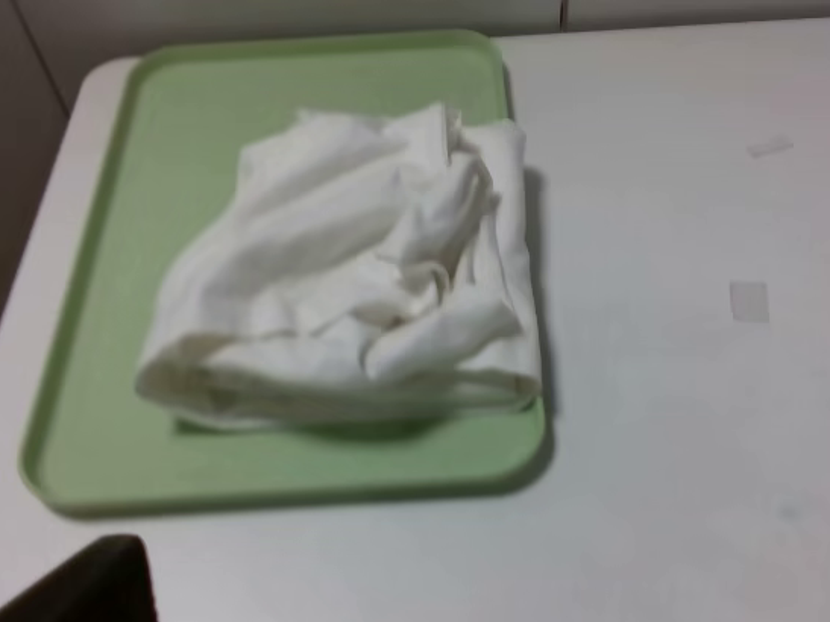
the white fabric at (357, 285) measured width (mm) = 188
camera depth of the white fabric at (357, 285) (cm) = 46.2
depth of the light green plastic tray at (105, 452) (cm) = 47.6
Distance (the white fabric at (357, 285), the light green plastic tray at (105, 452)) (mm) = 156
